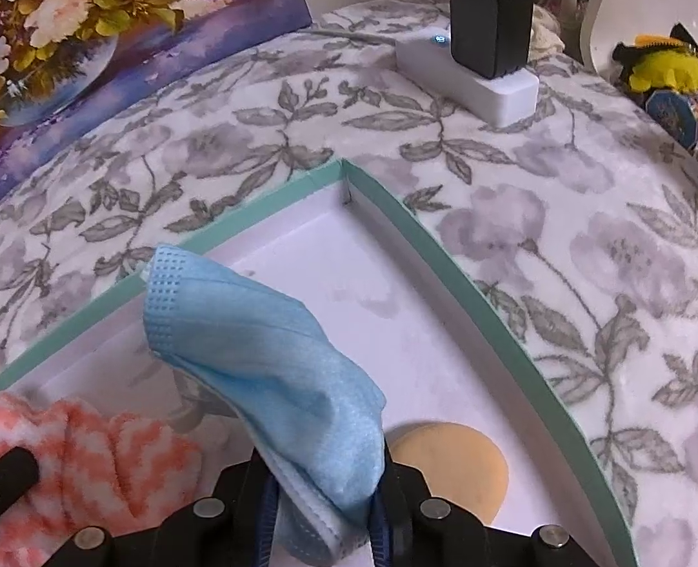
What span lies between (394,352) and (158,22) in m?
0.395

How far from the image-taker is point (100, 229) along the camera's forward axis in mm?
251

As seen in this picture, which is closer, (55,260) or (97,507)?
(97,507)

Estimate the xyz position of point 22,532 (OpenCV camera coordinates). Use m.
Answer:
(-0.133, 0.099, 0.096)

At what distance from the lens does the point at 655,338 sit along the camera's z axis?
152 millimetres

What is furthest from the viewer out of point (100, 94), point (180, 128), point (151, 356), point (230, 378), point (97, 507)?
point (100, 94)

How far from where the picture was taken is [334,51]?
12.84 inches

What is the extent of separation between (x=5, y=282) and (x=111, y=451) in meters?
0.235

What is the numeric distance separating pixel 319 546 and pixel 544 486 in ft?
0.316

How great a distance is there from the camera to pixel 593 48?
0.272 metres

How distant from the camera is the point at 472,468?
12.4 cm

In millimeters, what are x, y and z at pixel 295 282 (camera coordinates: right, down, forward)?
(-26, 0, 195)

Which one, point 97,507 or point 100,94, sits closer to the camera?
point 97,507

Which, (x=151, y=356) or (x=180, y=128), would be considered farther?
(x=180, y=128)

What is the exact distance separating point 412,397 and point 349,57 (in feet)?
0.968

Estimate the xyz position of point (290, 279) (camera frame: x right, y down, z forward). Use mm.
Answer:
(-29, -2, 196)

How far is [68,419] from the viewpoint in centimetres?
14.0

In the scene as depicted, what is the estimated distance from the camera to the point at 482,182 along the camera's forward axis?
0.709 feet

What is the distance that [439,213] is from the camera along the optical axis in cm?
20.8

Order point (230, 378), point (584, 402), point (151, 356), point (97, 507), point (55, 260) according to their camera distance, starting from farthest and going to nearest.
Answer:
point (55, 260)
point (151, 356)
point (584, 402)
point (97, 507)
point (230, 378)

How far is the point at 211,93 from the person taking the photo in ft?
1.065

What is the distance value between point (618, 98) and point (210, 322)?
354 millimetres

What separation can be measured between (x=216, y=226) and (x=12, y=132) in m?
0.361
